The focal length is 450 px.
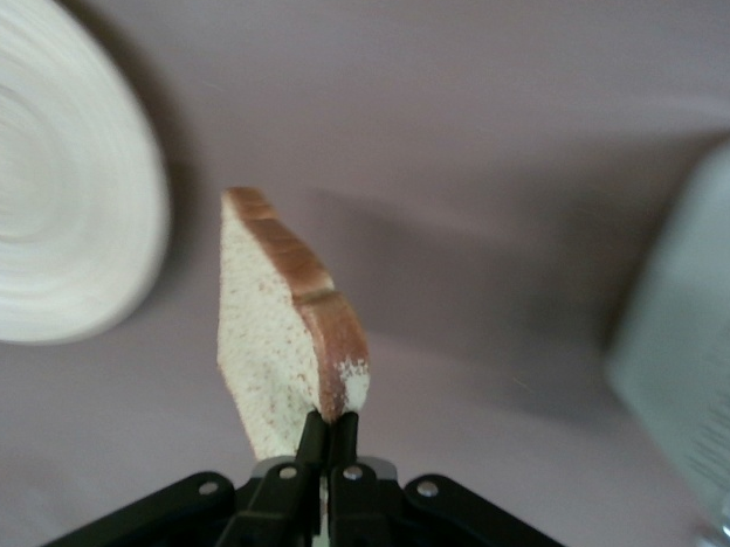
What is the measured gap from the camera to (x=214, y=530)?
0.345ft

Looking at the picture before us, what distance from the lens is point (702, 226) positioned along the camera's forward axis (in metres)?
0.327

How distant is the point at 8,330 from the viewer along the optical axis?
41.4 cm

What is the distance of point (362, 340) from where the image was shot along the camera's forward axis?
158 mm

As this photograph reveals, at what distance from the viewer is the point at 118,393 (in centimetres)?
46.1

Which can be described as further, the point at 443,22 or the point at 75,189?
the point at 75,189

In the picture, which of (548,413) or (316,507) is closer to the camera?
(316,507)

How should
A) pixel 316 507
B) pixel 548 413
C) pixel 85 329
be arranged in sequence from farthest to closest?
1. pixel 548 413
2. pixel 85 329
3. pixel 316 507

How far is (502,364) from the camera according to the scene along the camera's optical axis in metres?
0.432

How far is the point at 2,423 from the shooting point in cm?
48.0

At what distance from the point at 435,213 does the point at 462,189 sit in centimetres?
2.8

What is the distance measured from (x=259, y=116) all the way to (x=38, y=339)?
0.293 metres

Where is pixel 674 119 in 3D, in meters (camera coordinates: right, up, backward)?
(0.233, 0.116, -0.338)

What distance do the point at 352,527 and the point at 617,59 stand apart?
1.181ft

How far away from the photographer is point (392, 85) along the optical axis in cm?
33.4

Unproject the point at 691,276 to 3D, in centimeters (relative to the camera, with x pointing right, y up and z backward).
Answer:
(23.8, -0.2, -32.7)

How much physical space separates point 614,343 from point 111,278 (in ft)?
1.483

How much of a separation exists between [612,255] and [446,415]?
219mm

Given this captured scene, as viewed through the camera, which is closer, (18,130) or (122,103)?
(122,103)

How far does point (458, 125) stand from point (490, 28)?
0.068 meters

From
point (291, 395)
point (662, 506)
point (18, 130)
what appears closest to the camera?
point (291, 395)

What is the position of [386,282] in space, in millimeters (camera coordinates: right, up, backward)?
(19, -8, -400)

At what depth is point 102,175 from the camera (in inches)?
14.00
